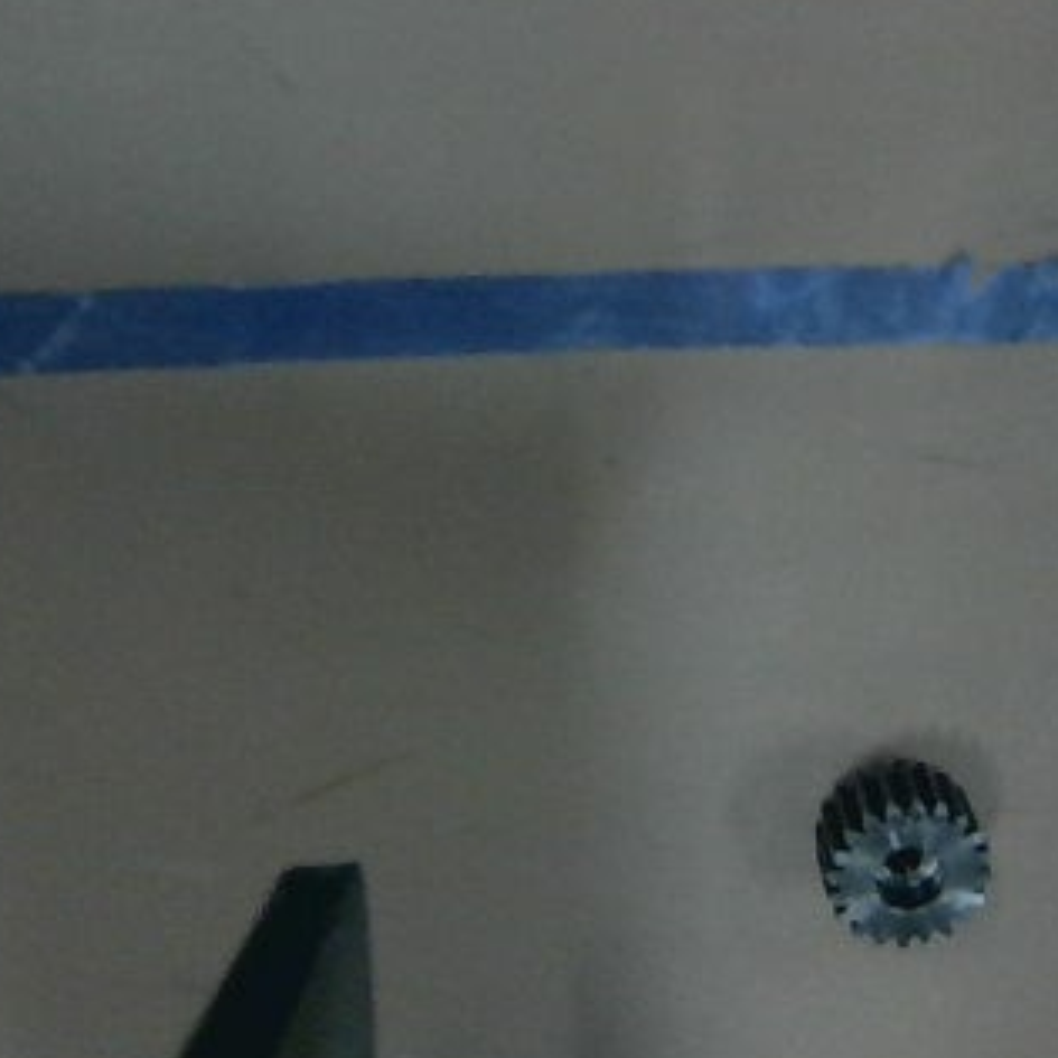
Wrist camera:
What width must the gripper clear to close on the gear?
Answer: 2.2 centimeters
